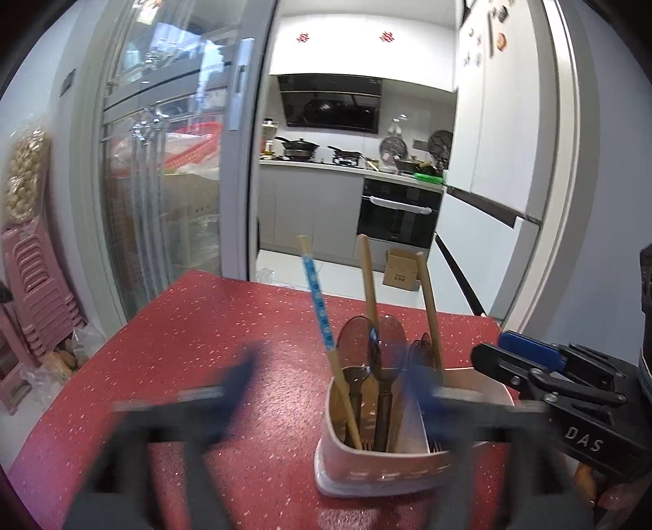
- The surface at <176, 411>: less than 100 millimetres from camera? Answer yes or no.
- yes
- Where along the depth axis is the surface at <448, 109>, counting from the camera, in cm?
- about 173 centimetres
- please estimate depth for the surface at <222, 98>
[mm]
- about 409 millimetres
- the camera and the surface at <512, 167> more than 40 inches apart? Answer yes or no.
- no
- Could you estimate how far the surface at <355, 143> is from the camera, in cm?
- about 208 centimetres
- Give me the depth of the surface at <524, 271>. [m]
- about 0.49 metres
